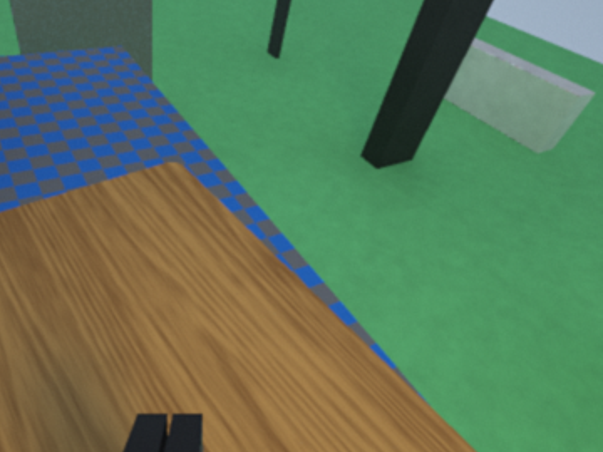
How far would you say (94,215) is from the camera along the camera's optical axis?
17.90 inches

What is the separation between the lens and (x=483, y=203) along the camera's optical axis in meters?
2.13

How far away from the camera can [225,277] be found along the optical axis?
0.44 metres

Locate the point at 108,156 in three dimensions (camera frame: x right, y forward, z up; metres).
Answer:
(-0.259, 0.541, 0.095)

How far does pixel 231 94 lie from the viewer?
2.42 metres

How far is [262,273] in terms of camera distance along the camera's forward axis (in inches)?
17.89

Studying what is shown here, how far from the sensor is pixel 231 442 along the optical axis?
317mm

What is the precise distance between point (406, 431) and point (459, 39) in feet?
5.93

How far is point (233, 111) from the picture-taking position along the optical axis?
228.0 centimetres

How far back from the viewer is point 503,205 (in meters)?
2.15

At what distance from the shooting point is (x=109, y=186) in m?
0.50

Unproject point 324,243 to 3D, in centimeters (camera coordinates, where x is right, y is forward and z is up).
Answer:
(7.4, 166.8, -6.8)

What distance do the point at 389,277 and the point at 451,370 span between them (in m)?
0.37

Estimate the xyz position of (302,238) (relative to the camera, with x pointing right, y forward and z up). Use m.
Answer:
(-0.006, 1.659, -0.049)
